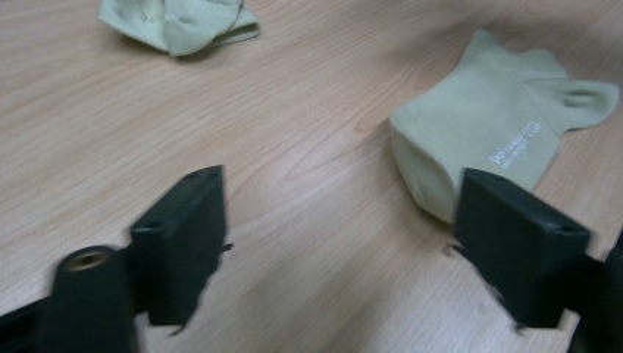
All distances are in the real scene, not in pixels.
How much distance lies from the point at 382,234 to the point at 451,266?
3.1cm

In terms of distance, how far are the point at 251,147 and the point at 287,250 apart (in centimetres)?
5.6

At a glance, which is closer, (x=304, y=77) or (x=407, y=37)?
(x=304, y=77)

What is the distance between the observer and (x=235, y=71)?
0.191 m

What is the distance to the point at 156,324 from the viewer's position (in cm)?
6.7

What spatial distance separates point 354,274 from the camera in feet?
0.415

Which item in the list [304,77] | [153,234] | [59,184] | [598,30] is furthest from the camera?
[598,30]

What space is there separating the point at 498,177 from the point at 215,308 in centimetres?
10.2

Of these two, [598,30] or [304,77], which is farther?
[598,30]

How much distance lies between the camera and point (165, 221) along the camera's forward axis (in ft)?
0.216

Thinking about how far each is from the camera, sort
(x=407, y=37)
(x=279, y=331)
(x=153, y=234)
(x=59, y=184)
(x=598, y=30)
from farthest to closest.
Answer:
(x=598, y=30) → (x=407, y=37) → (x=59, y=184) → (x=279, y=331) → (x=153, y=234)

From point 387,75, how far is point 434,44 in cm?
5.9

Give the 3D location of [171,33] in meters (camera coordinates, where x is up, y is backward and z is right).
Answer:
(0.084, -0.186, -0.082)

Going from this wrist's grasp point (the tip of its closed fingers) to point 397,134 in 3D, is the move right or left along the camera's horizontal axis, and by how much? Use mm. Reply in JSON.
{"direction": "right", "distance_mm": 29}

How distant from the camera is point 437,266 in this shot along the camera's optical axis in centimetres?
13.2

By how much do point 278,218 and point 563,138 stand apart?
0.175 metres

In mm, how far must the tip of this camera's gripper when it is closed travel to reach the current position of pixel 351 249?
31

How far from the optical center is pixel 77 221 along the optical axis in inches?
5.01

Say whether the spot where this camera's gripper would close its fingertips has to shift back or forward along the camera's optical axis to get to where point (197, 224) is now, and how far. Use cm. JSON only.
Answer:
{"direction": "back", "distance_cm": 3.8}

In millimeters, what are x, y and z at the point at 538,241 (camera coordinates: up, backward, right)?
(-13, -65, 46)

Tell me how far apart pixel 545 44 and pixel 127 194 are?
0.309 metres

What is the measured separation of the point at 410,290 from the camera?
125 millimetres

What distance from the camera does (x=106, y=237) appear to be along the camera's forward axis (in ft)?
0.410

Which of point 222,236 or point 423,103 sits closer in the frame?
point 222,236

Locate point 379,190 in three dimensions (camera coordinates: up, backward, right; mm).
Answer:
(-6, -151, 32)

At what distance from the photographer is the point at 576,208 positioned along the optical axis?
157 mm

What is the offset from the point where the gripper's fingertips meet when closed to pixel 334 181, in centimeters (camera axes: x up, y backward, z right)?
(0.5, -3.8, 0.1)
